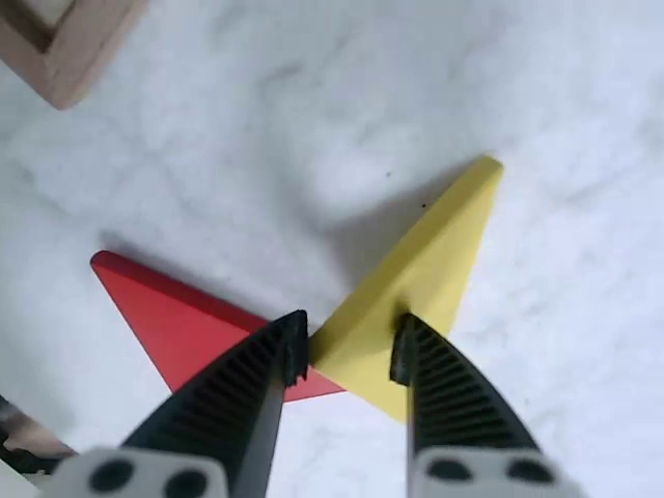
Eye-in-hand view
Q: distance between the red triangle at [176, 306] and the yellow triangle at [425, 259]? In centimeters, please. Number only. 8.6
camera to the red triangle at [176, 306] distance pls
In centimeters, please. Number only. 15.8
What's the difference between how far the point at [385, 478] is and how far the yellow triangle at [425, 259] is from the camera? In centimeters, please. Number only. 7.0
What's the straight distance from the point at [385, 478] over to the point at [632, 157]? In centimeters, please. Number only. 14.8
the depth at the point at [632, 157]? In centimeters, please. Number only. 11.8
